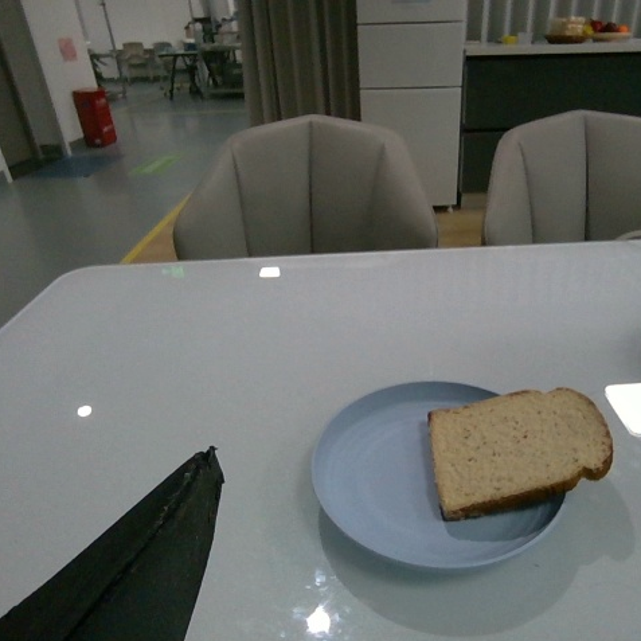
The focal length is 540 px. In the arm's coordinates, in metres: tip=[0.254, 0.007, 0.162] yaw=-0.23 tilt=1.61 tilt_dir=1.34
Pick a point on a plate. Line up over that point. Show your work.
Plate: pixel (371, 466)
Spot straight below the gripper: below the image
Offset right in the image ≈ -0.005 m
Offset up in the image ≈ 0.259 m
Image right, in the arm's axes = (cos(yaw), sin(yaw)) = (cos(-0.23), sin(-0.23)) = (0.974, -0.228)
Image up, in the arm's axes = (-sin(yaw), cos(yaw)) = (0.228, 0.974)
Move = offset right × image right + offset up × image up = -0.005 × (0.974, -0.228) + 0.259 × (0.228, 0.974) = (0.054, 0.253) m
Target = tip + move = (0.254, 0.007) + (0.054, 0.253) = (0.308, 0.260) m
Distance to move = √(0.054² + 0.253²) = 0.259 m
Lined up already (within 0.02 m)? 0.259 ≥ 0.02, so no
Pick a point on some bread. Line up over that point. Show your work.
Bread: pixel (509, 450)
Spot straight below the gripper: below the image
Offset right in the image ≈ 0.099 m
Offset up in the image ≈ 0.238 m
Image right, in the arm's axes = (cos(yaw), sin(yaw)) = (cos(-0.23), sin(-0.23)) = (0.974, -0.228)
Image up, in the arm's axes = (-sin(yaw), cos(yaw)) = (0.228, 0.974)
Move = offset right × image right + offset up × image up = 0.099 × (0.974, -0.228) + 0.238 × (0.228, 0.974) = (0.151, 0.209) m
Target = tip + move = (0.254, 0.007) + (0.151, 0.209) = (0.405, 0.216) m
Distance to move = √(0.151² + 0.209²) = 0.258 m
Lined up already (within 0.02 m)? 0.258 ≥ 0.02, so no
